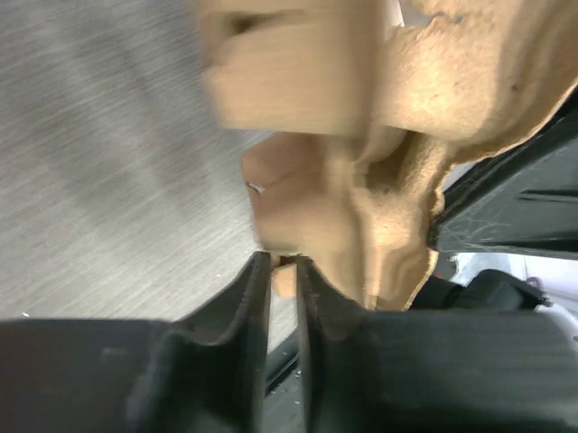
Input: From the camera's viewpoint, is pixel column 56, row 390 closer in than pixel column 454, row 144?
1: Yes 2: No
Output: 1
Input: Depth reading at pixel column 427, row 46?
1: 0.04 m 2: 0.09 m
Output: 2
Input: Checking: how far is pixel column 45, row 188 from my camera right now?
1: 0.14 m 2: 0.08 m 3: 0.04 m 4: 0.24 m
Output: 4
